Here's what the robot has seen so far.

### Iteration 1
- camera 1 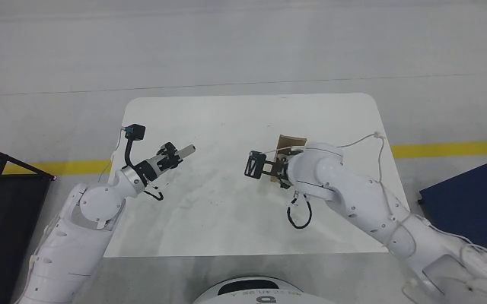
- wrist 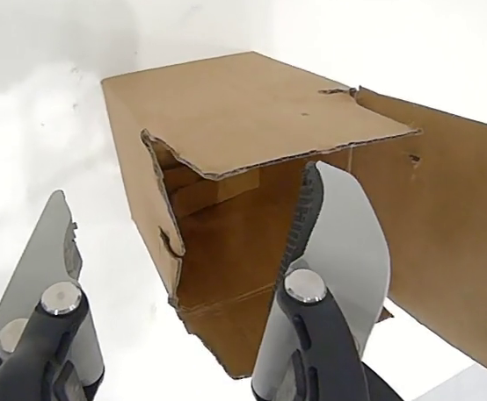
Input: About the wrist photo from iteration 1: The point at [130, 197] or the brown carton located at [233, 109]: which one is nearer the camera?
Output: The brown carton located at [233, 109]
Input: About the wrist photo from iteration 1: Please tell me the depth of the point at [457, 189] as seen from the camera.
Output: 13cm

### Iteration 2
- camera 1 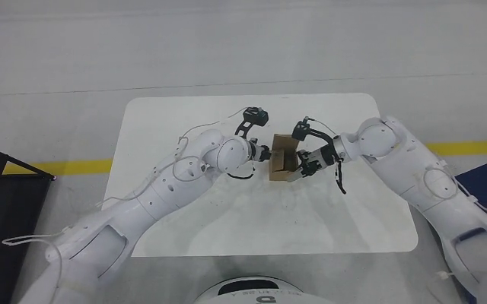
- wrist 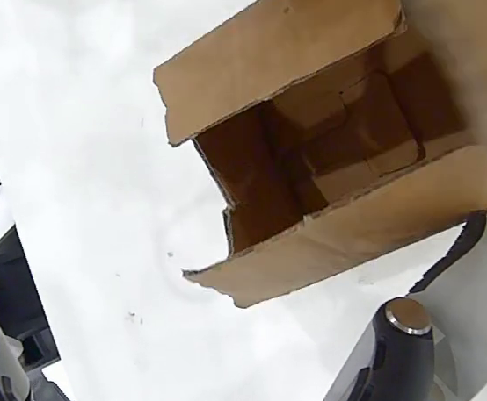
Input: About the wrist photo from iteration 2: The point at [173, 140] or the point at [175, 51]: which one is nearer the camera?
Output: The point at [173, 140]
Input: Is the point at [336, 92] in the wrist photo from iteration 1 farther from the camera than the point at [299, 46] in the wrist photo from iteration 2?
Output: Yes
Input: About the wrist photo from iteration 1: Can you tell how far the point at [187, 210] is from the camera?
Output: 23cm
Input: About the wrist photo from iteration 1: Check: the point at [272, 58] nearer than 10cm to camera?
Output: No
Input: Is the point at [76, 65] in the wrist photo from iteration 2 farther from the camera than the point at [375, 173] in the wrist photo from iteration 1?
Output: Yes
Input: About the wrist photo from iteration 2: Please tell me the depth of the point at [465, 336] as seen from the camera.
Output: 8cm
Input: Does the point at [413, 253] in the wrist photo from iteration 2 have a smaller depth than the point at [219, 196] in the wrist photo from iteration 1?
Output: Yes
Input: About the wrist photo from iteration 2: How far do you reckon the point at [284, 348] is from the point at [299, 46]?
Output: 16cm
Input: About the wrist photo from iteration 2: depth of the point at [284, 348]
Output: 22cm
